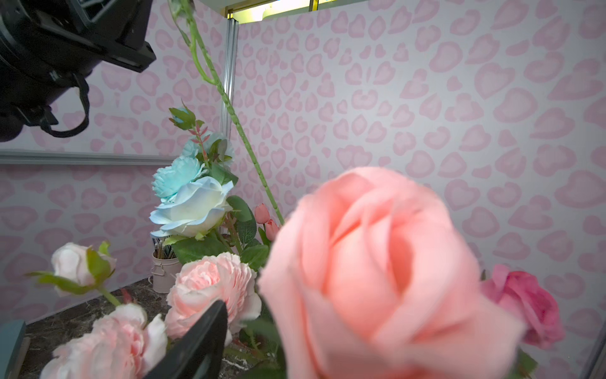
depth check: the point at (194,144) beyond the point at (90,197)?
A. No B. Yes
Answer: A
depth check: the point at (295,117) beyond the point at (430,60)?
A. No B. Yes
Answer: B
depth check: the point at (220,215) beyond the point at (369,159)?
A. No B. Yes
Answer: A
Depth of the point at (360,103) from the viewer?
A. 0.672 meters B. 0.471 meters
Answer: A
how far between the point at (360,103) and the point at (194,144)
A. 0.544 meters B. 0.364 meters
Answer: A
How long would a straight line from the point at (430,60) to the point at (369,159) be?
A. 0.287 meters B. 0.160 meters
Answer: A
